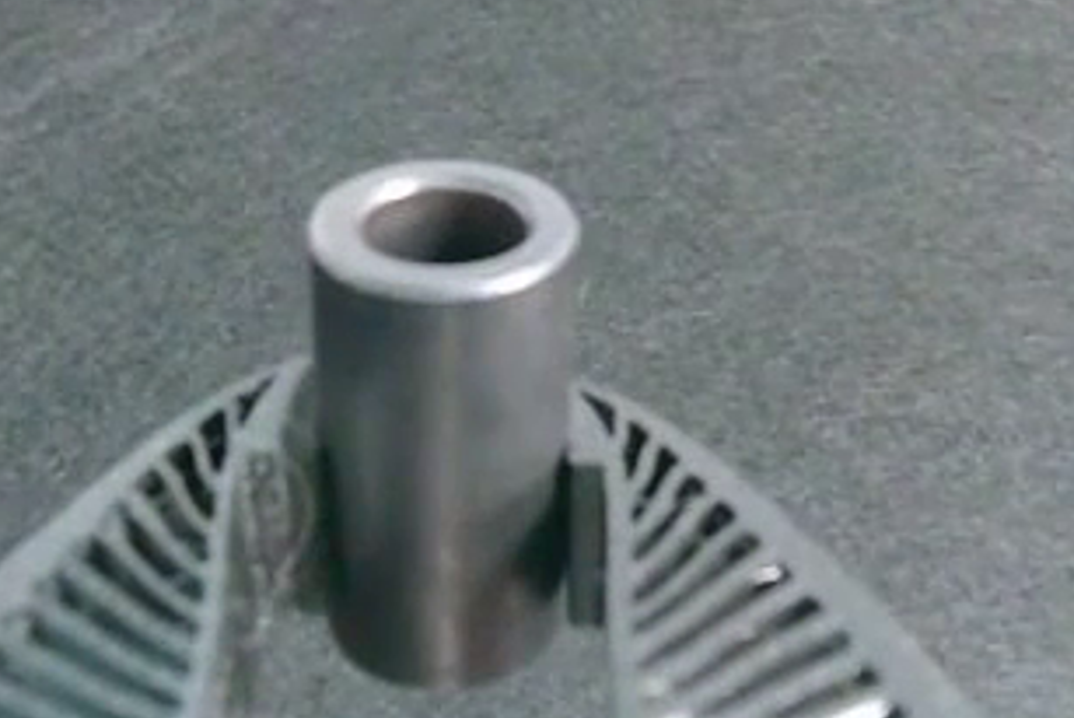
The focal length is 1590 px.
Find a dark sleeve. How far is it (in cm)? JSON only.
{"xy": [435, 344], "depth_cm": 11.2}
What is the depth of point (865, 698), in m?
0.092
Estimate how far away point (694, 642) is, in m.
0.097
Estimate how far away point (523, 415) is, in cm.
11.6
